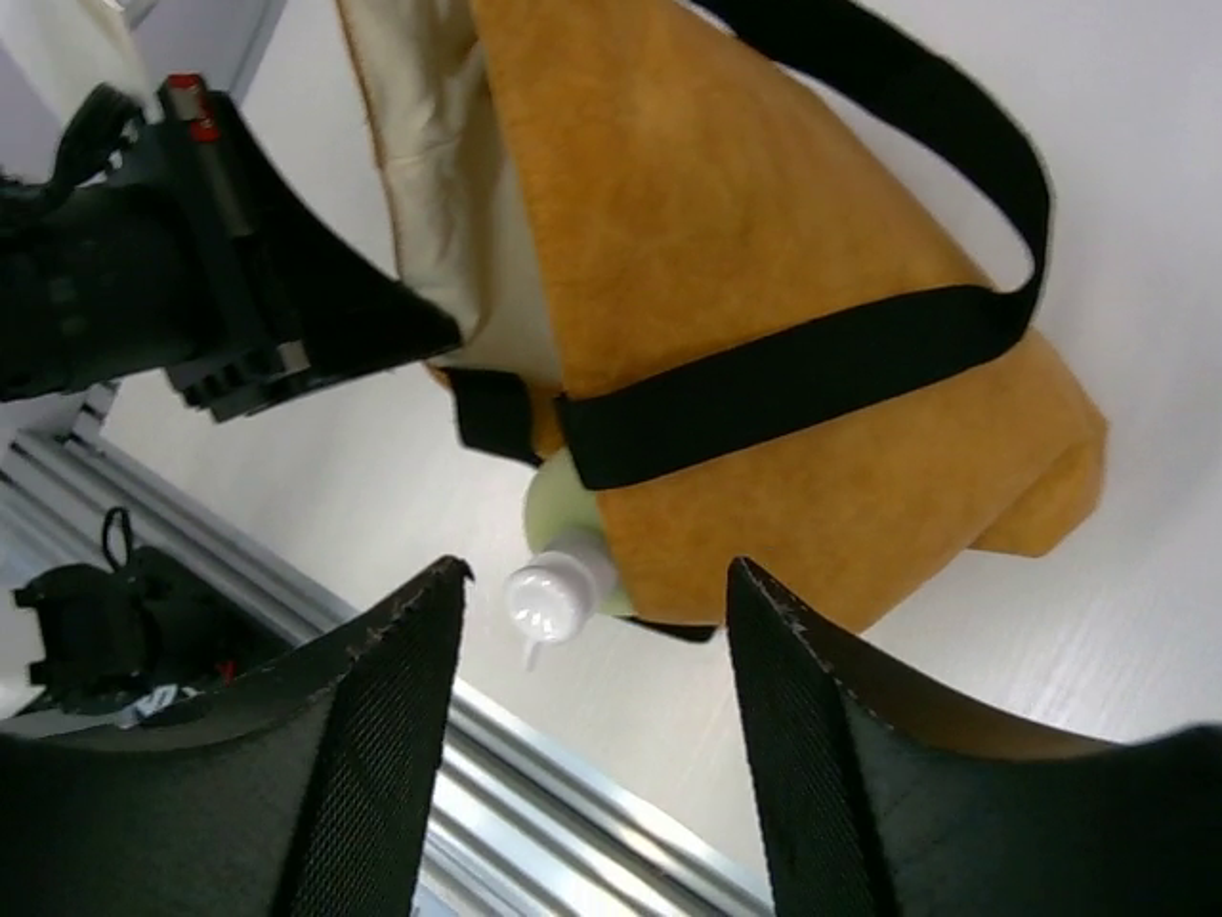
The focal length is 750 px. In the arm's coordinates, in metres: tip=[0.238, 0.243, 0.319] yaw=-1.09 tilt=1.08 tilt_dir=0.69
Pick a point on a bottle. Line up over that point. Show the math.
Bottle: pixel (569, 583)
Spot straight below the gripper: (785, 584)
Error right in the picture ~ -0.044 m
Error up in the picture ~ -0.002 m
Picture right, in the arm's axes = (cos(yaw), sin(yaw)) = (cos(-1.09), sin(-1.09)) = (0.462, -0.887)
Picture up, in the arm's axes = (-sin(yaw), cos(yaw)) = (0.887, 0.462)
Move = error right * picture right + error up * picture up = -0.044 * (0.462, -0.887) + (-0.002) * (0.887, 0.462) = (-0.022, 0.038) m
New position = tip + move = (0.238, 0.243) + (-0.022, 0.038) = (0.216, 0.281) m
Distance to move = sqrt((-0.022)**2 + 0.038**2) = 0.044 m
Lined up already (within 0.02 m)? 0.044 >= 0.02, so no
